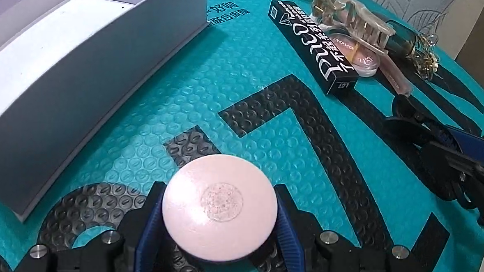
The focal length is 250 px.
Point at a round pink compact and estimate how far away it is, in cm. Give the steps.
Pixel: (218, 206)
Opposite edges: (162, 208), (277, 208)
Span in the image = 277 − 162 = 115 px
True span ≈ 4.8 cm
Depth = focal length × true span / span in the image = 250 × 4.8 / 115 = 10.4 cm
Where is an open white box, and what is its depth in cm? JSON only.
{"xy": [54, 42], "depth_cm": 20.7}
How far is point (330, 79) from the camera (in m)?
0.165
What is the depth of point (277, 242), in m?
0.111
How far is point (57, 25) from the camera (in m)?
0.227
